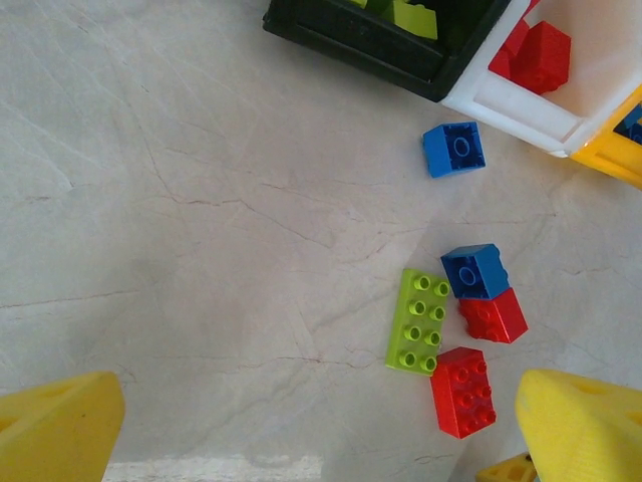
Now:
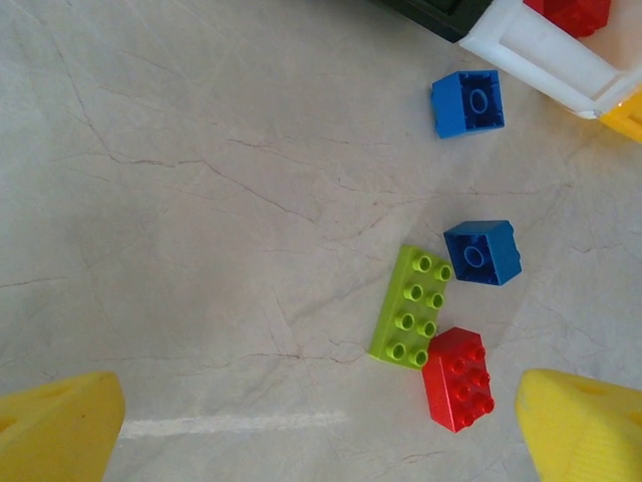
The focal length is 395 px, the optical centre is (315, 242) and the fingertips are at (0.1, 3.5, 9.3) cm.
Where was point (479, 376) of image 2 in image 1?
[482, 388]
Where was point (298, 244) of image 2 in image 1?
[316, 266]
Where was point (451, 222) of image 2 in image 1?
[447, 248]
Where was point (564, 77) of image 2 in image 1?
[533, 125]
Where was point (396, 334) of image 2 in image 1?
[407, 345]
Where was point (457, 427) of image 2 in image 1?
[462, 434]
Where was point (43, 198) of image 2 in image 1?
[124, 230]
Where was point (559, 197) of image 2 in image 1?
[545, 225]
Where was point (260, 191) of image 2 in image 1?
[285, 223]
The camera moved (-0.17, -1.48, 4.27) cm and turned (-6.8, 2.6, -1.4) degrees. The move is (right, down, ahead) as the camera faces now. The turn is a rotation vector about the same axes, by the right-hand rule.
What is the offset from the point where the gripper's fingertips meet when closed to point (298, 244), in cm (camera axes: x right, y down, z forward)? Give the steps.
In image 1: (316, 266)
Lens distortion: small
Corrected for the turn = (316, 266) rotated by (6.8, -2.6, 1.4) degrees = (298, 219)
Disparity in y = 219 - 244 = -25 px
Pixels from centre = 219 - 242 = -23 px
Depth = (focal length × move down - pixels from centre × move ahead) / disparity = (395 × (-1.48) - (-23) × 4.27) / (-25) = (-584.6 - (-98.21)) / (-25) = -486.39 / (-25) = 19.5 cm
Right of the camera = (x - centre x) × depth / focal length = (298 - 315) × 19.5 / 395 = -0.8 cm
Down from the camera = (y - centre y) × depth / focal length = (244 - 242) × 19.5 / 395 = 0.1 cm
Offset = (right, down, depth) - fingertips = (-0.8, 0.1, 19.5) - (0.1, 3.5, 9.3) = (-0.9, -3.4, 10.2) cm
Between the fingers? no
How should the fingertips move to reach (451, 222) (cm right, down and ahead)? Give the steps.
In image 1: (447, 248)
Lens distortion: small
Corrected for the turn = (447, 248) rotated by (6.8, -2.6, 1.4) degrees = (428, 204)
Disparity in x = 428 - 451 = -23 px
Pixels from centre = 428 - 315 = 113 px
Depth = (focal length × move right - pixels from centre × move ahead) / disparity = (395 × (-0.17) - 113 × 4.27) / (-23) = (-67.15 - 482.51) / (-23) = -549.66 / (-23) = 23.9 cm
Right of the camera = (x - centre x) × depth / focal length = (451 - 315) × 23.9 / 395 = 8.2 cm
Down from the camera = (y - centre y) × depth / focal length = (222 - 242) × 23.9 / 395 = -1.2 cm
Offset = (right, down, depth) - fingertips = (8.2, -1.2, 23.9) - (0.1, 3.5, 9.3) = (8.1, -4.7, 14.6) cm
Between the fingers? no
